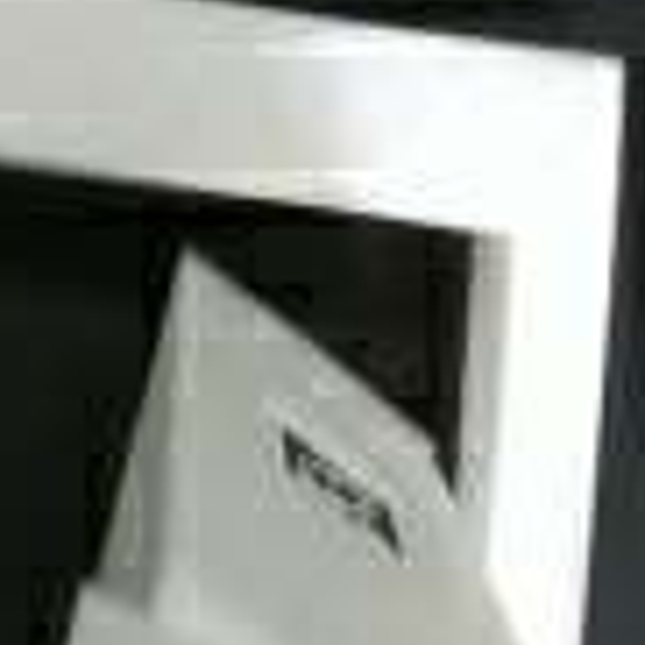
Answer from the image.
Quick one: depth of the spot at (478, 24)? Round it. 24 cm
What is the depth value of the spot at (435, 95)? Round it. 22 cm
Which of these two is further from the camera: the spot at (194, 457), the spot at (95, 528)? the spot at (95, 528)
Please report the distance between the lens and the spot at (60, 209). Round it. 24 cm
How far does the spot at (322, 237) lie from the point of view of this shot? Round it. 24 cm
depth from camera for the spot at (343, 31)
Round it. 21 cm
